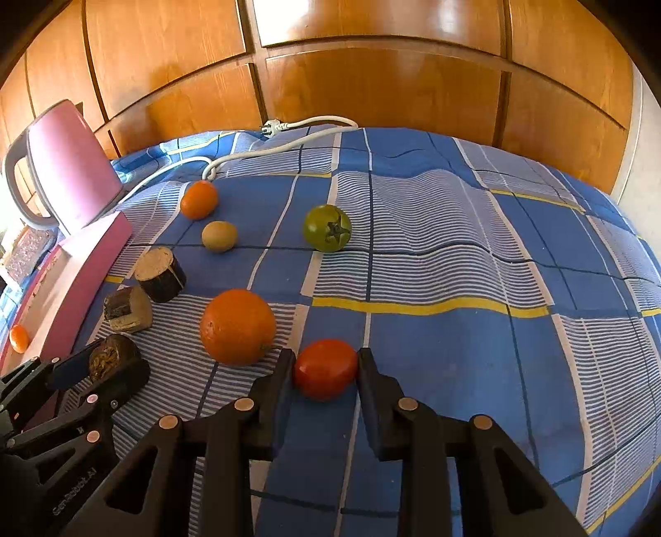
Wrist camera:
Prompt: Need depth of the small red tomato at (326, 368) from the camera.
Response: 0.102 meters

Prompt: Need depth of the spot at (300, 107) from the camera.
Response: 0.325 meters

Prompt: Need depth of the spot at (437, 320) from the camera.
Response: 0.130 meters

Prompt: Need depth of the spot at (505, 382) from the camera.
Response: 0.101 meters

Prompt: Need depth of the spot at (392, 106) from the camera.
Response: 0.305 meters

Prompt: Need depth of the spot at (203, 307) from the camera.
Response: 0.155 meters

